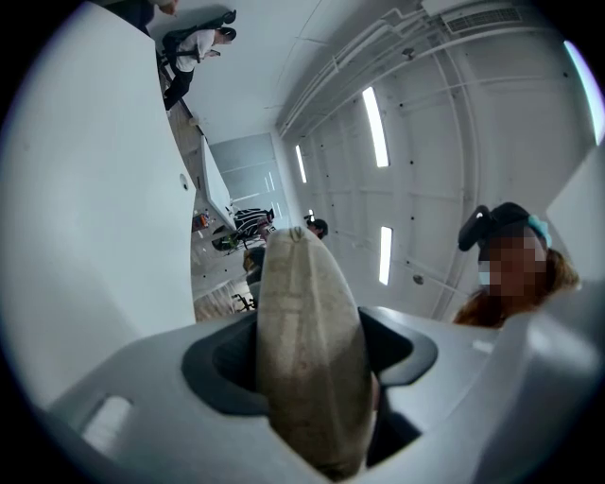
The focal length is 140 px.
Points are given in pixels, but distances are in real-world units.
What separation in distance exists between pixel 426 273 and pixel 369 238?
1.672 m

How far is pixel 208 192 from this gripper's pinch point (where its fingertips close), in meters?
0.881

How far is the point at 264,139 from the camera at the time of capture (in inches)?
159.70

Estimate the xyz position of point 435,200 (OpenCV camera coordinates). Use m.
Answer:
(2.009, -0.619, 1.797)

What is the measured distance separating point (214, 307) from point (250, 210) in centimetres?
147.6

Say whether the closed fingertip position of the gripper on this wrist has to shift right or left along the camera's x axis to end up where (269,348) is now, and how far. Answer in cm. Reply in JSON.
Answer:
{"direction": "left", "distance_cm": 3.2}

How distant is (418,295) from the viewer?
2536mm

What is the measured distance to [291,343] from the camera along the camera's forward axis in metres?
0.074

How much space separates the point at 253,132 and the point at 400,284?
609.1 centimetres

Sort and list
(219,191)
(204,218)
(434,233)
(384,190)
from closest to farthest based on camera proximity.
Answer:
(219,191) → (204,218) → (434,233) → (384,190)

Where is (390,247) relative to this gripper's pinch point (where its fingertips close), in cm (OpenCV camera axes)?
(124.8, 6.5, 191.5)

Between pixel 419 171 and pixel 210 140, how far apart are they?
5.275 m

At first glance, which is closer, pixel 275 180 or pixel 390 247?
pixel 390 247

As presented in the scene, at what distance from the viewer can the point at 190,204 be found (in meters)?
0.400

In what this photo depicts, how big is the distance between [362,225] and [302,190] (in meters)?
2.589

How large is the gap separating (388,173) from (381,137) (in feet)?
3.645

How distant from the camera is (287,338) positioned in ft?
0.247

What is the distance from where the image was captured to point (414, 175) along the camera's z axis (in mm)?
1970

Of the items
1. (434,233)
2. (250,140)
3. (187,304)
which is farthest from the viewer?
(250,140)

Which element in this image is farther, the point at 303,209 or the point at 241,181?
the point at 303,209

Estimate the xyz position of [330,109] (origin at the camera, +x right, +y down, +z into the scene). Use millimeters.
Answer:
(513, -3198, 2747)

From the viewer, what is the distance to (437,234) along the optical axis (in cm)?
192.7

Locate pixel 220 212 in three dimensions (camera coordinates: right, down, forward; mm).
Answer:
(-598, -185, 863)

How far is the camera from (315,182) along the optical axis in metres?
4.874

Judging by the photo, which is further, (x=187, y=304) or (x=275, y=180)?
(x=275, y=180)

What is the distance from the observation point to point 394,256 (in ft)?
9.657

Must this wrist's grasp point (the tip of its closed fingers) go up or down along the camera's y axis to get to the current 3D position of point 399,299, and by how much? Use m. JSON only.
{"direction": "down", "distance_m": 1.450}
